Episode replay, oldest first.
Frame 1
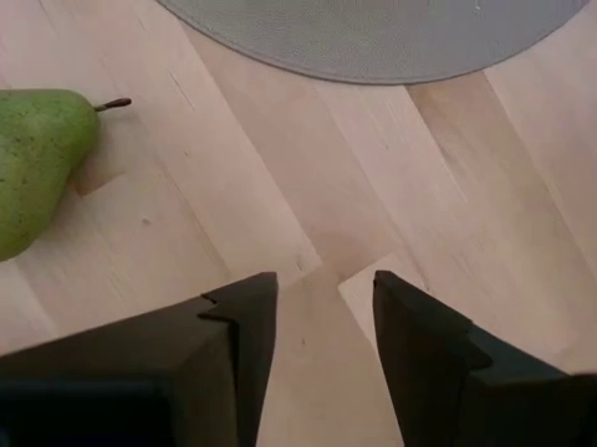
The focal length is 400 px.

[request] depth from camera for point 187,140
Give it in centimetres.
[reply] 21.5
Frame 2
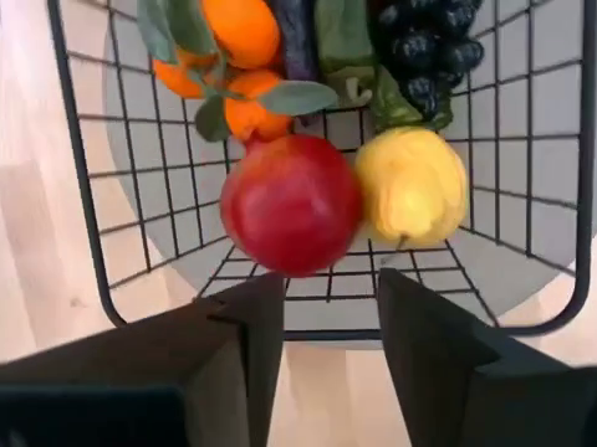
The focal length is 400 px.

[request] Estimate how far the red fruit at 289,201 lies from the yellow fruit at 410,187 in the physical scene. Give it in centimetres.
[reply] 6.0
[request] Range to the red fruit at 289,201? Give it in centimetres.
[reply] 19.8
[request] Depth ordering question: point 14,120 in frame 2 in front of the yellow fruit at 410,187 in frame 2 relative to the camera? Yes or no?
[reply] No.
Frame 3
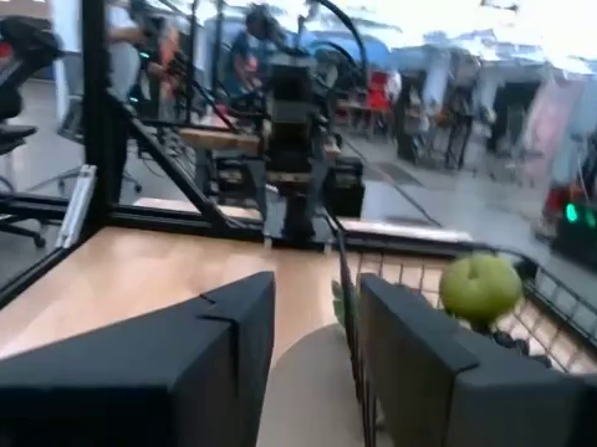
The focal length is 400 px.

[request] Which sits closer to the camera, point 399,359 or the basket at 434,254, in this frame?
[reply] point 399,359
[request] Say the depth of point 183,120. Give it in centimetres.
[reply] 197.2
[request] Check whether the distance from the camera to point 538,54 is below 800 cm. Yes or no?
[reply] Yes.
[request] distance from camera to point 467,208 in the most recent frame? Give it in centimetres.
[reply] 348.7
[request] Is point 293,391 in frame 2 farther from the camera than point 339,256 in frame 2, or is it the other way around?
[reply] point 293,391 in frame 2
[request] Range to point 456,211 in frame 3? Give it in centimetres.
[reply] 335.5
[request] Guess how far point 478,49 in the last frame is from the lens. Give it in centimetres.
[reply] 382.9
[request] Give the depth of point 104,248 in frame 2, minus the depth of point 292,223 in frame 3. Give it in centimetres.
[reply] -37.1
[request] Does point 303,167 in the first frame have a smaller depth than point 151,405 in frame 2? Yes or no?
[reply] No.
